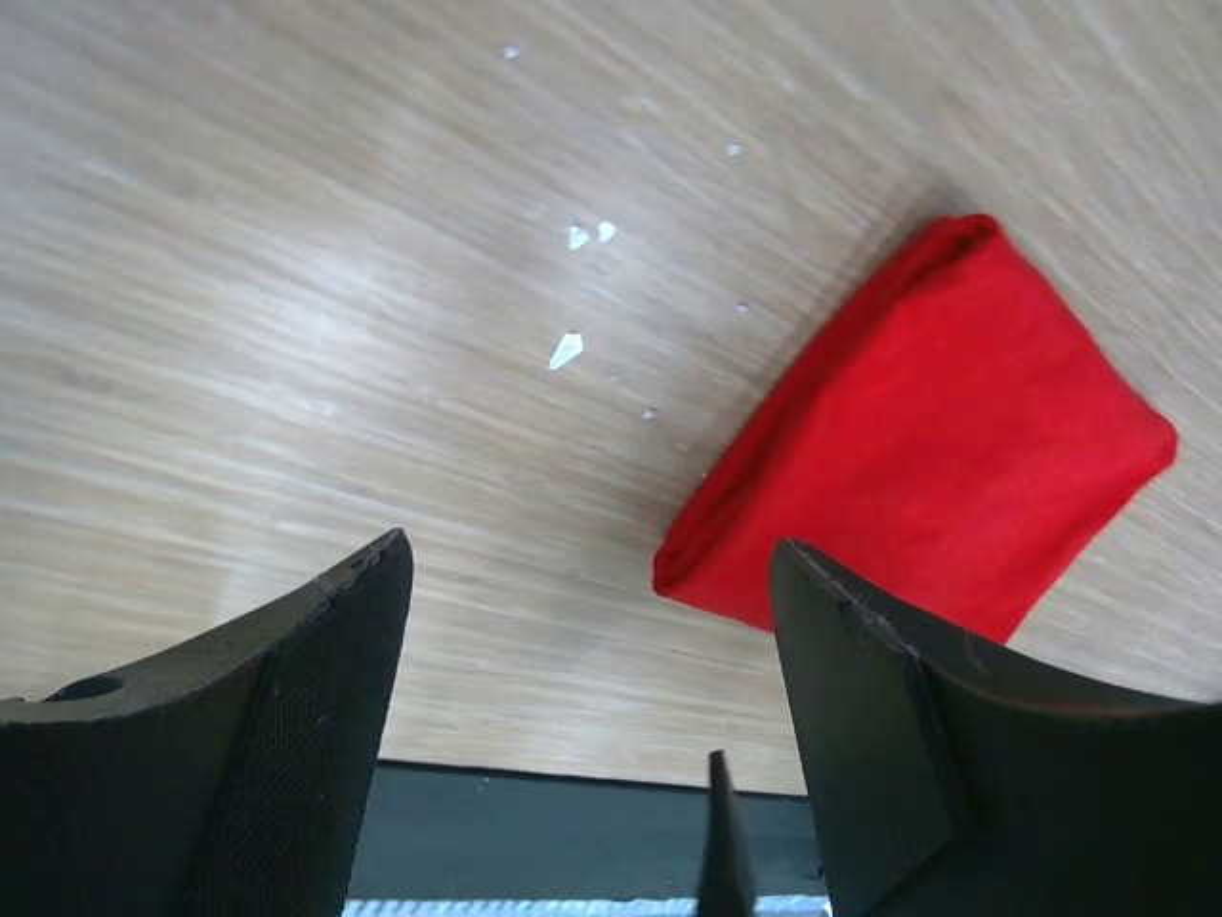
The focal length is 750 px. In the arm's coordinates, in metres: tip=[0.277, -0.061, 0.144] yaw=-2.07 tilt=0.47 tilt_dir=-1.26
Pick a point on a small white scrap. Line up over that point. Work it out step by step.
Small white scrap: at (569, 344)
Where the gripper would land: (469, 323)
Offset right in the picture ≈ 0.036 m
Offset up in the picture ≈ -0.012 m
Picture right, in the arm's axes = (cos(yaw), sin(yaw)) = (cos(-2.07), sin(-2.07)) = (-0.479, -0.878)
Picture up, in the arm's axes = (-sin(yaw), cos(yaw)) = (0.878, -0.479)
Move = offset right × picture right + offset up × picture up = 0.036 × (-0.479, -0.878) + (-0.012) × (0.878, -0.479) = (-0.028, -0.026) m
Target = tip + move = (0.277, -0.061) + (-0.028, -0.026) = (0.249, -0.087) m
Length of the move = √((-0.028)² + (-0.026)²) = 0.038 m
Already lined up (within 0.02 m)? 0.038 ≥ 0.02, so no
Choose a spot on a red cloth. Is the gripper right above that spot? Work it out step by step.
Red cloth: at (951, 438)
Where the gripper would land: (469, 323)
Offset right in the picture ≈ 0.202 m
Offset up in the picture ≈ -0.067 m
Picture right, in the arm's axes = (cos(yaw), sin(yaw)) = (cos(-2.07), sin(-2.07)) = (-0.479, -0.878)
Picture up, in the arm's axes = (-sin(yaw), cos(yaw)) = (0.878, -0.479)
Move = offset right × picture right + offset up × picture up = 0.202 × (-0.479, -0.878) + (-0.067) × (0.878, -0.479) = (-0.156, -0.145) m
Target = tip + move = (0.277, -0.061) + (-0.156, -0.145) = (0.121, -0.206) m
Length of the move = √((-0.156)² + (-0.145)²) = 0.213 m
Lined up (within 0.02 m)? 0.213 ≥ 0.02, so no
